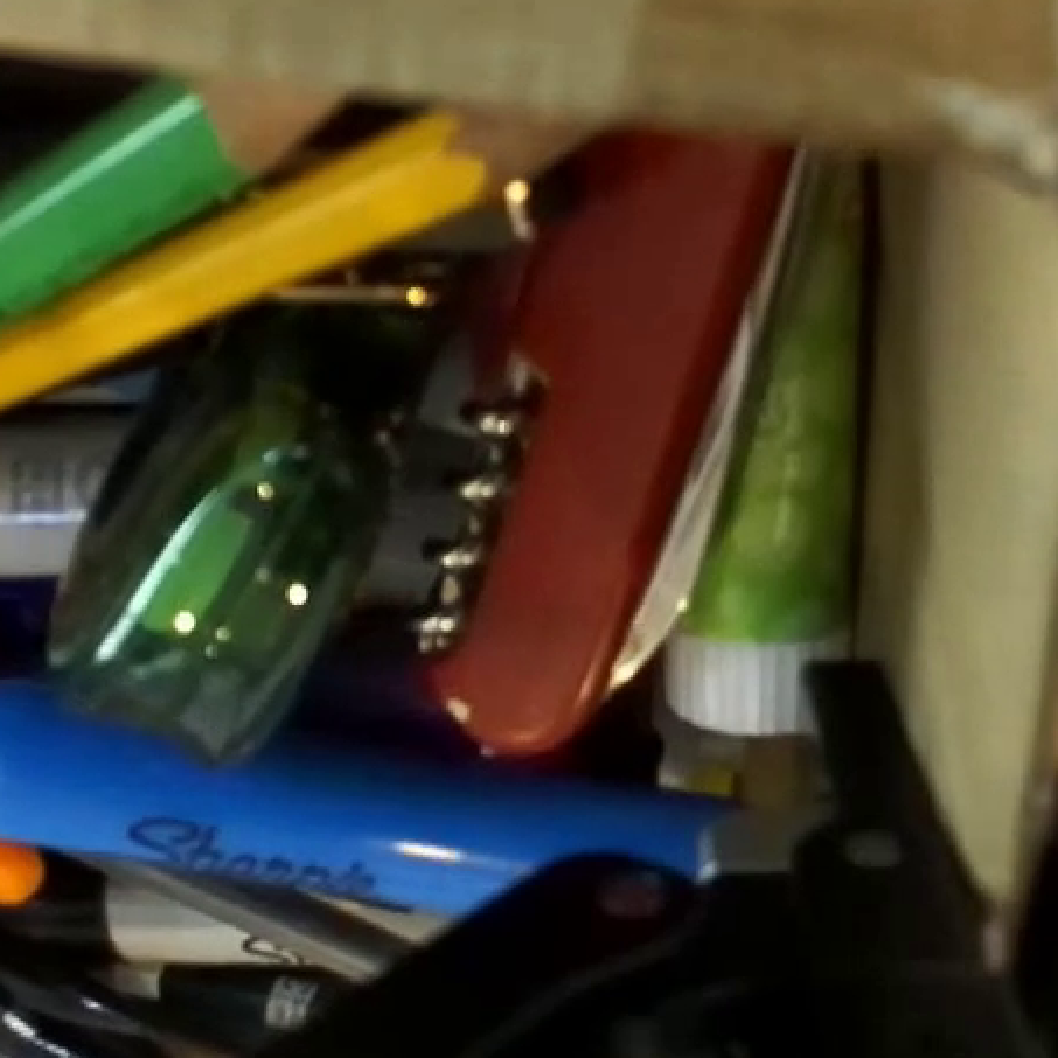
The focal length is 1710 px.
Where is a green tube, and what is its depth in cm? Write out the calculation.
Location: (762, 624)
Edges: (731, 734), (863, 267)
Apparent size = √((863 − 731)² + (734 − 267)²) = 485 px
True size ≈ 4.7 cm
Distance = focal length × true size ÷ apparent size = 1710 × 4.7 ÷ 485 = 16.6 cm
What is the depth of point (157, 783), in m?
0.166
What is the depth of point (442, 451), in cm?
15.3
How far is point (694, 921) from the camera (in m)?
0.121
